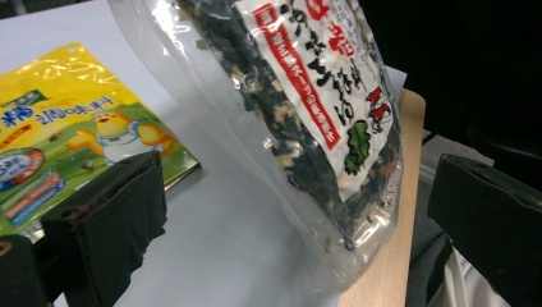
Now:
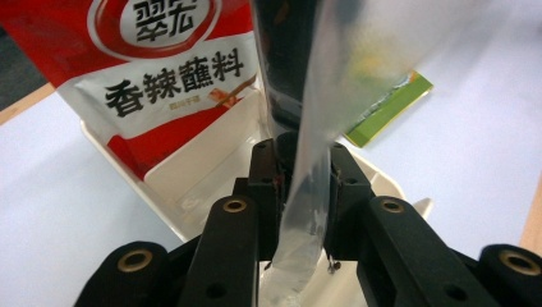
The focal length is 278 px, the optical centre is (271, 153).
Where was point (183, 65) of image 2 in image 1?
out of view
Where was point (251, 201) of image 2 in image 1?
on the gripper
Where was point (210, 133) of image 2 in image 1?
out of view
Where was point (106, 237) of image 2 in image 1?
out of view
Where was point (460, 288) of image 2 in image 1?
on the gripper
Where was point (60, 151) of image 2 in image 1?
out of view
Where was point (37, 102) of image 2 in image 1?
out of view
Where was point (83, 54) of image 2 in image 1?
out of view
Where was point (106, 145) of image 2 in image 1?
out of view
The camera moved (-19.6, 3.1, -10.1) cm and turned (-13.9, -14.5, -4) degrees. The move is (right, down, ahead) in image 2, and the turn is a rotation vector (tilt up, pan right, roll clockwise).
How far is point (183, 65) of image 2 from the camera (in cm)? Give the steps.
Match in image 1: out of view, so can't triangulate
Depth: about 21.3 cm
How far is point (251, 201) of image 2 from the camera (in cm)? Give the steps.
Match in image 1: it moves with the camera, so can't triangulate
Depth: about 7.5 cm
